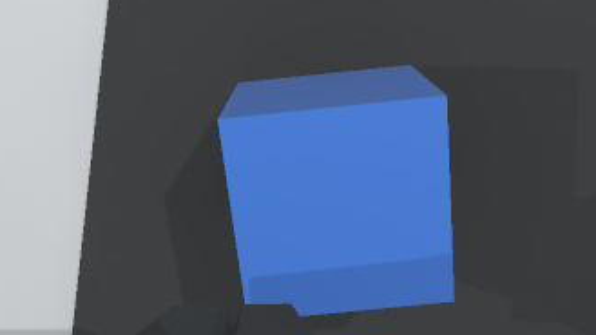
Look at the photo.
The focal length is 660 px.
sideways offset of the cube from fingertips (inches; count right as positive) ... 0.6
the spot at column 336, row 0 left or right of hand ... right
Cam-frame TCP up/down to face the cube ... up
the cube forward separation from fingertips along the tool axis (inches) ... 0.4
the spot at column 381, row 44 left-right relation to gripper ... right
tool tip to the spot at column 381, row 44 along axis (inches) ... 1.7
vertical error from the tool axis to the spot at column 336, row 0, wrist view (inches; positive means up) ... 1.8
